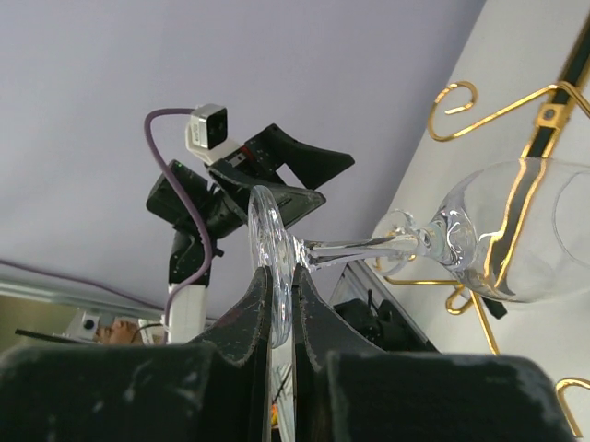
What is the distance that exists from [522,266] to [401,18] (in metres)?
0.767

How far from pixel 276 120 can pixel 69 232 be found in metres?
0.514

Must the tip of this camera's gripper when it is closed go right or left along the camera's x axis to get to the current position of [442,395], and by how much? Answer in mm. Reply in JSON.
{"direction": "right", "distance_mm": 17}

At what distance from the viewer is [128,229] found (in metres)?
0.808

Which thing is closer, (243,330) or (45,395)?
(45,395)

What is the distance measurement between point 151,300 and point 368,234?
574 millimetres

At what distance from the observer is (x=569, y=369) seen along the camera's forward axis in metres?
0.422

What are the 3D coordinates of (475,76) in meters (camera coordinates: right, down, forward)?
(0.354, -0.289, 0.702)

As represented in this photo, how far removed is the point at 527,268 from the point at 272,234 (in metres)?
0.115

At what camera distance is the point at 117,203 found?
78.0 centimetres

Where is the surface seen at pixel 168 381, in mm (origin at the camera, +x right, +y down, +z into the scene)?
(-11, 14, 32)

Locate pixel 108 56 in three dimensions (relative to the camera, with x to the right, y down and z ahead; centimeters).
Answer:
(-35.0, -31.5, 67.1)

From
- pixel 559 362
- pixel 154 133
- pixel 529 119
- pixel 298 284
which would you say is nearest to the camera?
pixel 298 284

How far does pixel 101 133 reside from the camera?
719 millimetres

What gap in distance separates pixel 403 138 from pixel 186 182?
59.8cm

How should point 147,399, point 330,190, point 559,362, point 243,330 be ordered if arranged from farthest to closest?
point 330,190 → point 559,362 → point 243,330 → point 147,399

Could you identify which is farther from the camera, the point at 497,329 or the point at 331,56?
the point at 331,56

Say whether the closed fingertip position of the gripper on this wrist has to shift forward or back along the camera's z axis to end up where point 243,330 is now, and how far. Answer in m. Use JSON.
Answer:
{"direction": "back", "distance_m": 0.067}

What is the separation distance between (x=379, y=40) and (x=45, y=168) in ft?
2.434

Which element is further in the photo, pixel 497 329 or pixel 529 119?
pixel 529 119

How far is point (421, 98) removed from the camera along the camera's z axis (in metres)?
0.835

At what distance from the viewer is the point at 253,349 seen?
0.069 metres

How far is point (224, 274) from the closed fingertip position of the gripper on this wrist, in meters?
0.789

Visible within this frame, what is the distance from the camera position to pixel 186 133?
402mm

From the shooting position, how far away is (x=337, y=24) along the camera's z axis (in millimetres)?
741

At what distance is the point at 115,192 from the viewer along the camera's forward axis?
2.529 feet

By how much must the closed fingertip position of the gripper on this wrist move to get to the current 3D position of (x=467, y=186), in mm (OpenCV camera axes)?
(89, -39, 29)
